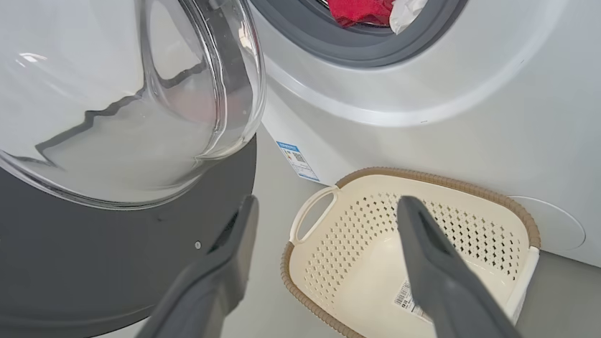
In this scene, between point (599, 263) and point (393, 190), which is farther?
point (393, 190)

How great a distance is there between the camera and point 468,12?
0.942ft

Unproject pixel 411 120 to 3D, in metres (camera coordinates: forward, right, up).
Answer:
(0.417, 0.133, 0.059)

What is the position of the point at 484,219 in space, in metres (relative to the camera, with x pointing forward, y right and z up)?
(0.427, 0.224, -0.061)

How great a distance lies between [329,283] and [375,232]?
112mm

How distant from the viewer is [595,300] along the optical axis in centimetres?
39.8

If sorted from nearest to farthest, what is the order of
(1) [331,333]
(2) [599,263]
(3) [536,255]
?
(3) [536,255]
(2) [599,263]
(1) [331,333]

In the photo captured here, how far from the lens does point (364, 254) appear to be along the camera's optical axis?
57.7cm

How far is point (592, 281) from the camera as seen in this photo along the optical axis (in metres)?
0.411

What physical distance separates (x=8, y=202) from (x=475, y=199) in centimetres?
43.7

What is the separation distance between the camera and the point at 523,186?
1.222 ft

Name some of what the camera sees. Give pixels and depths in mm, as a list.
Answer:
- blue label (297, 161): 737 mm

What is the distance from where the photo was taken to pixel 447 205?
0.465 m

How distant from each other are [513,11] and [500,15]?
11mm

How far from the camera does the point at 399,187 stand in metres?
0.513

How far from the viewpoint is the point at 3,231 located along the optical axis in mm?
212

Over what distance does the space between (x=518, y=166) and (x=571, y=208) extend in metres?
0.069

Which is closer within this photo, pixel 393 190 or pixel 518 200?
pixel 518 200
